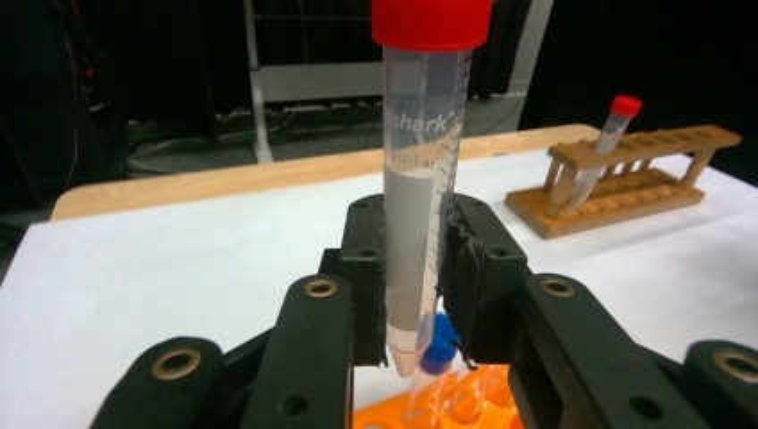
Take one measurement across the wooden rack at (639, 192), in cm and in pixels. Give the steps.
Real size: about 24.1 cm
Opposite edges: (506, 202), (711, 155)
Size in the image = sqrt((711 - 506)^2 + (202 - 155)^2) = 210 px
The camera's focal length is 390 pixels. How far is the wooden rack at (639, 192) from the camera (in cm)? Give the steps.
Depth = focal length * real size / size in the image = 390 * 24.1 / 210 = 44.8 cm
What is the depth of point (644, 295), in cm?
32.6
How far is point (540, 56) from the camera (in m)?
1.475
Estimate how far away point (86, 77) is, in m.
1.637
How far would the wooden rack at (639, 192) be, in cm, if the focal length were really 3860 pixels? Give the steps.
Depth = focal length * real size / size in the image = 3860 * 24.1 / 210 = 443.0 cm
